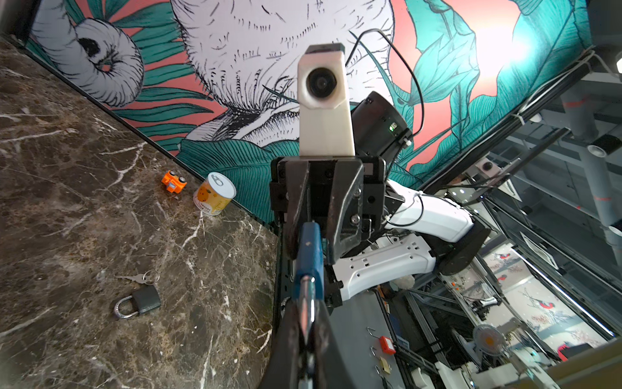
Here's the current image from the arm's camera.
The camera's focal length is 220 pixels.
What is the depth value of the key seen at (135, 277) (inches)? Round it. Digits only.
13
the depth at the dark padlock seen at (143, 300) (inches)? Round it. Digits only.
12
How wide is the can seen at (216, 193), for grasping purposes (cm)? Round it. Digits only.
7
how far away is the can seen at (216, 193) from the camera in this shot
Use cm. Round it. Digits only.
49
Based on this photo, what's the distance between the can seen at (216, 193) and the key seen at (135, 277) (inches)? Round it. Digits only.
8
